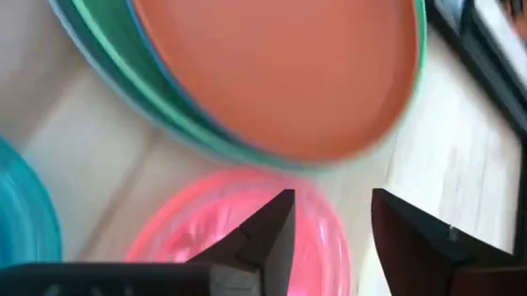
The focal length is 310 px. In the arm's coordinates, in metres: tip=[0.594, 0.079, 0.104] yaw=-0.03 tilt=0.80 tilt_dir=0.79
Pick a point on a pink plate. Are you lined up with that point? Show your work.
Pink plate: at (209, 224)
Where the gripper would land if it went straight down: (232, 202)
Error right in the image ≈ -0.013 m
Error up in the image ≈ -0.012 m
Image right, in the arm's axes = (cos(yaw), sin(yaw)) = (cos(-0.03), sin(-0.03)) = (1.000, -0.030)
Image up, in the arm's axes = (-sin(yaw), cos(yaw)) = (0.030, 1.000)
Move = error right × image right + error up × image up = -0.013 × (1.000, -0.030) + (-0.012) × (0.030, 1.000) = (-0.013, -0.012) m
Goal = tip + move = (0.594, 0.079) + (-0.013, -0.012) = (0.581, 0.067) m
Distance to move = √((-0.013)² + (-0.012)²) = 0.018 m
Lined up (within 0.02 m)? 0.018 < 0.02, so yes
